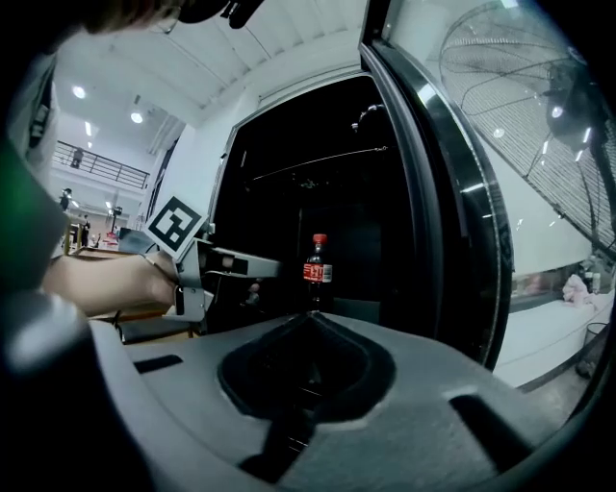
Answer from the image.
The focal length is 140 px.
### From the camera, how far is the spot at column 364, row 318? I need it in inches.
around 15.3 in

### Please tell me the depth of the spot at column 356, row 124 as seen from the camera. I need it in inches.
around 8.5 in

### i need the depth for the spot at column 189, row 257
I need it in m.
around 0.134 m

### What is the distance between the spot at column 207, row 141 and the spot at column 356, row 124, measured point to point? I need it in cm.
around 185.1 cm

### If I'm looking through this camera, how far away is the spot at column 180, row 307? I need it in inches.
around 5.5 in

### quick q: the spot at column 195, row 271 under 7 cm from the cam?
no

